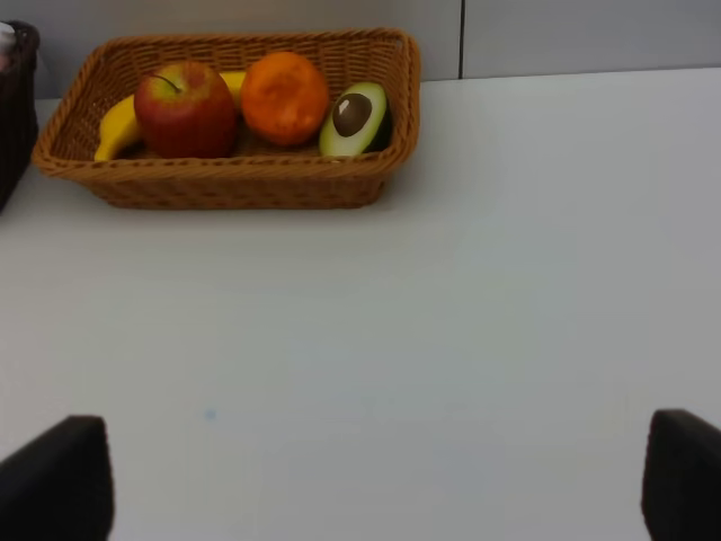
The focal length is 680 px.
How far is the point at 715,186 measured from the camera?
1.754 ft

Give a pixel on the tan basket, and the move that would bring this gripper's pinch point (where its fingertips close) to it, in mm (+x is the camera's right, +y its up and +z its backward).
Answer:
(237,187), offset (-98, 97, -401)

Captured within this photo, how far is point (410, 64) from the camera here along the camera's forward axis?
1.866 ft

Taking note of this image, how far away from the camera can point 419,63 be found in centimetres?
57.3

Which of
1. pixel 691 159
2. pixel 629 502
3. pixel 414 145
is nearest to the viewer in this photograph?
pixel 629 502

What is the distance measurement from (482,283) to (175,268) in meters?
0.232

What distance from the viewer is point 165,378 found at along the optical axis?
0.454 meters

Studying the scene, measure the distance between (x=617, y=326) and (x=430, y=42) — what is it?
1.070 feet

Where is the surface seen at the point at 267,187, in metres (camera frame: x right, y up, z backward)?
(-0.070, 0.067, -0.518)

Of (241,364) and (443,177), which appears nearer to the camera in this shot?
(241,364)

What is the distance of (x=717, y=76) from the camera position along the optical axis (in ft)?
2.073

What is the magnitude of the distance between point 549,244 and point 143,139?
1.089 ft

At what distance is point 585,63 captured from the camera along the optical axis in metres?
0.643

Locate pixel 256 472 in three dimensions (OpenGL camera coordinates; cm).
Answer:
(-6.1, -11.7, -40.4)

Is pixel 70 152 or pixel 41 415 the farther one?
pixel 70 152

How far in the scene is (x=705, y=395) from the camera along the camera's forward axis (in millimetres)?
415

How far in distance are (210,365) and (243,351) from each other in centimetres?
2.4

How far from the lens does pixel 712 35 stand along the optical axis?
0.616m
